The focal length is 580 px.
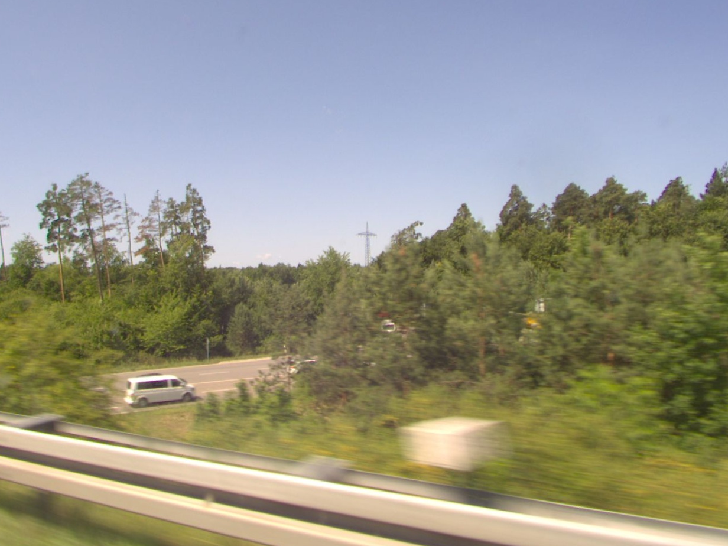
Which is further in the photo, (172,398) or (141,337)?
(141,337)

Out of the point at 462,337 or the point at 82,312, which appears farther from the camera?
the point at 82,312

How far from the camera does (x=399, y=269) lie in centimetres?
2317

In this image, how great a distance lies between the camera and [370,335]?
23061 mm

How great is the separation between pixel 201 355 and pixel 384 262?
5257 cm

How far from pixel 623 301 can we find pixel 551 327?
259 centimetres

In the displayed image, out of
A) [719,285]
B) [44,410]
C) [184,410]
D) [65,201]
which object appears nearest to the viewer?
[44,410]

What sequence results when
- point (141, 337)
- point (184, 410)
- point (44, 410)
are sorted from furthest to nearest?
point (141, 337), point (184, 410), point (44, 410)

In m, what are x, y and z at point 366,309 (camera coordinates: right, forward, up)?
(0.05, 24.45, -1.50)

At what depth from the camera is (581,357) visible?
2430 centimetres

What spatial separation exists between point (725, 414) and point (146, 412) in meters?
33.5

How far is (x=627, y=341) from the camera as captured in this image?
2264 cm

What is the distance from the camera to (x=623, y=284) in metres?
22.1

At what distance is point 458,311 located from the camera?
28.9 meters

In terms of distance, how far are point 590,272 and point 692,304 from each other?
6333mm

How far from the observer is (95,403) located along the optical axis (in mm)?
9116

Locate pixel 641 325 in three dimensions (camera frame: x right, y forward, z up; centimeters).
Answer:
(1045, 2350, -196)

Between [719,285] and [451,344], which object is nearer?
[719,285]

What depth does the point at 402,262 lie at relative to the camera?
23.5 meters

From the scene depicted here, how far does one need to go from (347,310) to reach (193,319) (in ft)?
169

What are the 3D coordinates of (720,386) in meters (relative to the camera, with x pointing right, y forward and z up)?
(10.73, 19.02, -3.35)

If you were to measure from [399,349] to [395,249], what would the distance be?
387 cm

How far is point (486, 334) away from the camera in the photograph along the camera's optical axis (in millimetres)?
24316
